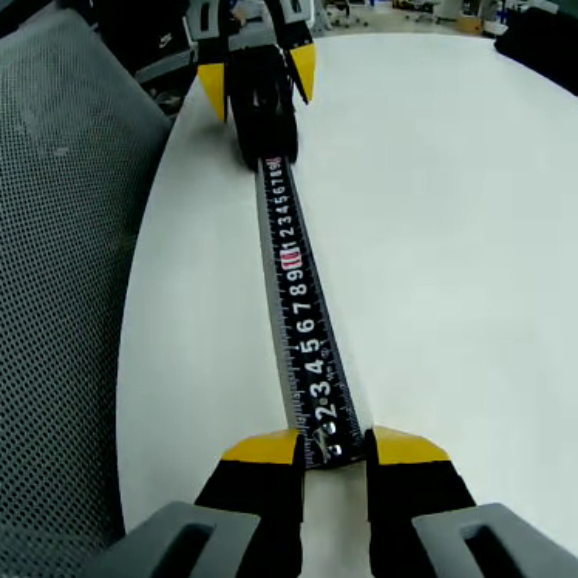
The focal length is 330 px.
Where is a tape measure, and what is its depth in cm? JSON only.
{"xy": [311, 373], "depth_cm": 13.2}
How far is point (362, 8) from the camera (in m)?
3.330
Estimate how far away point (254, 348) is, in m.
0.155
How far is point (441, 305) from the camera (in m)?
0.161
